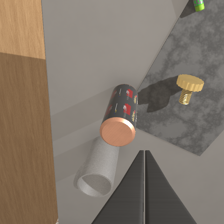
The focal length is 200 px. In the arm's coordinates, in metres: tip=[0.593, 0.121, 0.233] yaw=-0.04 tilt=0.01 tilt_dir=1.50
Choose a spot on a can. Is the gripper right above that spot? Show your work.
Can: pixel (120, 117)
Spot straight below the gripper: (144, 58)
Offset right in the picture ≈ -0.034 m
Offset up in the picture ≈ -0.049 m
Picture right, in the arm's axes = (cos(yaw), sin(yaw)) = (cos(-0.04), sin(-0.04)) = (0.999, -0.040)
Picture up, in the arm's axes = (-sin(yaw), cos(yaw)) = (0.040, 0.999)
Move = offset right × picture right + offset up × picture up = -0.034 × (0.999, -0.040) + (-0.049) × (0.040, 0.999) = (-0.036, -0.048) m
Goal = tip + move = (0.593, 0.121) + (-0.036, -0.048) = (0.557, 0.073) m
Distance to move = √((-0.036)² + (-0.048)²) = 0.060 m
Lined up (within 0.02 m)? 0.060 ≥ 0.02, so no
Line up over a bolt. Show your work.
Bolt: pixel (188, 85)
Spot straight below the gripper: (144, 58)
Offset right in the picture ≈ 0.076 m
Offset up in the picture ≈ -0.036 m
Picture right, in the arm's axes = (cos(yaw), sin(yaw)) = (cos(-0.04), sin(-0.04)) = (0.999, -0.040)
Picture up, in the arm's axes = (-sin(yaw), cos(yaw)) = (0.040, 0.999)
Move = offset right × picture right + offset up × picture up = 0.076 × (0.999, -0.040) + (-0.036) × (0.040, 0.999) = (0.074, -0.039) m
Goal = tip + move = (0.593, 0.121) + (0.074, -0.039) = (0.667, 0.082) m
Distance to move = √(0.074² + (-0.039)²) = 0.084 m
Lined up to begin with (within 0.02 m)? 0.084 ≥ 0.02, so no
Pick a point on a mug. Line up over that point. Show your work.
Mug: pixel (98, 165)
Spot straight below the gripper: (144, 58)
Offset right in the picture ≈ -0.088 m
Offset up in the picture ≈ -0.180 m
Picture right, in the arm's axes = (cos(yaw), sin(yaw)) = (cos(-0.04), sin(-0.04)) = (0.999, -0.040)
Picture up, in the arm's axes = (-sin(yaw), cos(yaw)) = (0.040, 0.999)
Move = offset right × picture right + offset up × picture up = -0.088 × (0.999, -0.040) + (-0.180) × (0.040, 0.999) = (-0.095, -0.176) m
Goal = tip + move = (0.593, 0.121) + (-0.095, -0.176) = (0.498, -0.055) m
Distance to move = √((-0.095)² + (-0.176)²) = 0.200 m
Lined up to begin with (within 0.02 m)? 0.200 ≥ 0.02, so no
